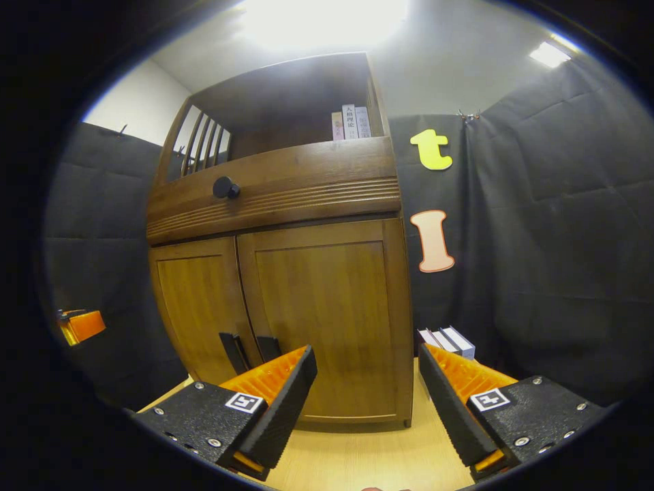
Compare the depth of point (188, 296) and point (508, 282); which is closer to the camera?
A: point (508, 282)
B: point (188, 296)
B
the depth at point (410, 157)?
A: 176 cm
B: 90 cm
B
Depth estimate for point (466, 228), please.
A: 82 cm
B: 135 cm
A
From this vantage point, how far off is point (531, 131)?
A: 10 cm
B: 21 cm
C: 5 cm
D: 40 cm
D
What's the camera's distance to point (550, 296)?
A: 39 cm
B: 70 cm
A
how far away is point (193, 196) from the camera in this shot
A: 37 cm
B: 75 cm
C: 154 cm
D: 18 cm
A
